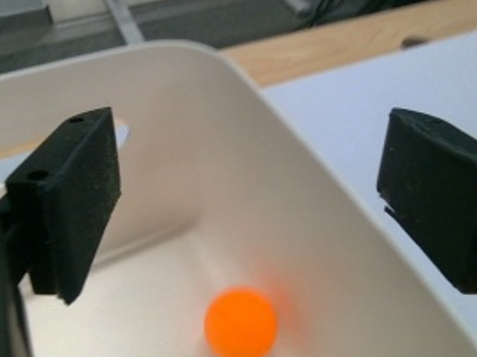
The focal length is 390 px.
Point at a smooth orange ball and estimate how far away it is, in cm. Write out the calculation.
Pixel: (242, 318)
Endpoints: (204, 325), (276, 325)
Size in the image = 276 - 204 = 72 px
Actual size: about 4.2 cm
Distance from the camera = focal length * actual size / size in the image = 390 * 4.2 / 72 = 22.8 cm
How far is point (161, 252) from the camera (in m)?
0.274
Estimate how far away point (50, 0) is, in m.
1.745
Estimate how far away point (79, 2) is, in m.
1.747
